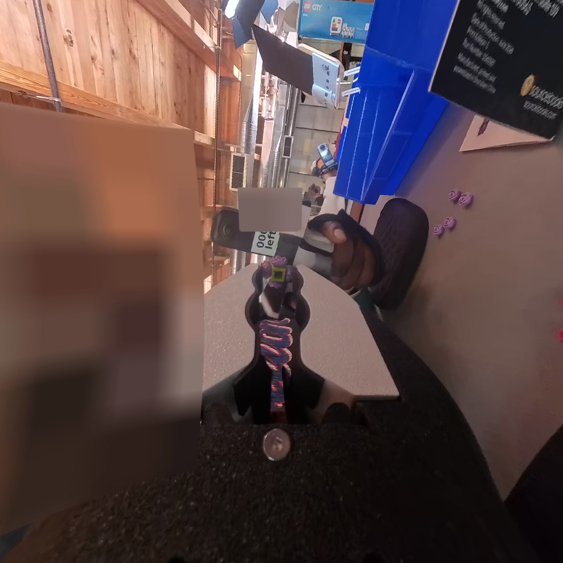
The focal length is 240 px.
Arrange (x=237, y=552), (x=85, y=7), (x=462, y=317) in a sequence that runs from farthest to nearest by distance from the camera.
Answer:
(x=85, y=7), (x=462, y=317), (x=237, y=552)

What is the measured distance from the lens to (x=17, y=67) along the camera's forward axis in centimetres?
163.4

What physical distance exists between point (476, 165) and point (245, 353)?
219 mm

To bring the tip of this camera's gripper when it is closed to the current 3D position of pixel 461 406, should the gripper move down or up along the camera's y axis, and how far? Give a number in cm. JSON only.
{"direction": "down", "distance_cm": 8.1}

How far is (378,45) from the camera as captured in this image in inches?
8.92

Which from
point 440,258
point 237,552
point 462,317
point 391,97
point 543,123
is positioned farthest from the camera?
point 391,97

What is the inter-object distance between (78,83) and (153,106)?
104.1 cm

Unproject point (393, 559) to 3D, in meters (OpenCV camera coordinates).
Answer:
(0.018, 0.043, 0.037)

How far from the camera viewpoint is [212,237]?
0.871 ft

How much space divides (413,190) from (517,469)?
0.297 meters

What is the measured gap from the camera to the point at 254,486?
4.4 centimetres

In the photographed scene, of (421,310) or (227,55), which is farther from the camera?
(227,55)

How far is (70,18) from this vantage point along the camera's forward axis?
2.133 meters

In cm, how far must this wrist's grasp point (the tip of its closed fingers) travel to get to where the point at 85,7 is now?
378.2

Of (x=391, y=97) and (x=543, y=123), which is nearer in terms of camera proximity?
(x=543, y=123)

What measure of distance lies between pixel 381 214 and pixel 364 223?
27.0 centimetres

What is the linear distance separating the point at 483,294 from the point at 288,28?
945 mm

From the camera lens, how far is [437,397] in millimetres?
64

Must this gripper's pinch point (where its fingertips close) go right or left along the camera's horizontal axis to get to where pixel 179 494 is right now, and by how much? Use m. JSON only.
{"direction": "left", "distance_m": 0.017}

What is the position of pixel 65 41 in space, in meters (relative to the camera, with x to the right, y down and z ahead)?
(-1.948, -2.171, 2.134)

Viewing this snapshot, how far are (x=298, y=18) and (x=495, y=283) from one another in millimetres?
923

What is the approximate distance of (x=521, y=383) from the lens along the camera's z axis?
0.106 metres

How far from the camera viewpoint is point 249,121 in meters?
4.455

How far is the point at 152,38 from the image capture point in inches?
116.48

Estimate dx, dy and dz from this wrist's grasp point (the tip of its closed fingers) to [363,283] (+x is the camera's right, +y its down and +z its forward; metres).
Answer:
(0.087, 0.010, 0.102)

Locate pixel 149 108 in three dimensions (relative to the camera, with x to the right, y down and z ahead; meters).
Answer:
(-1.764, -2.311, 3.148)

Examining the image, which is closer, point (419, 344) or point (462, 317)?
point (462, 317)
